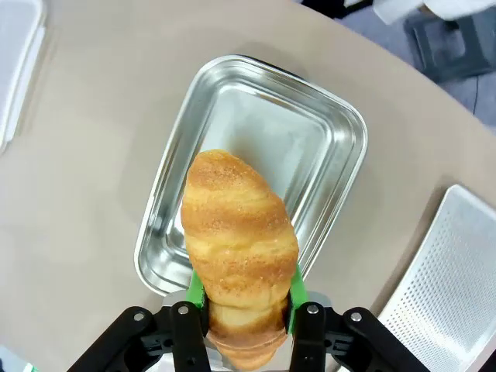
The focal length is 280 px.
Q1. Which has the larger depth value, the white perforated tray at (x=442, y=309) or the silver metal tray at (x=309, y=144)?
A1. The white perforated tray.

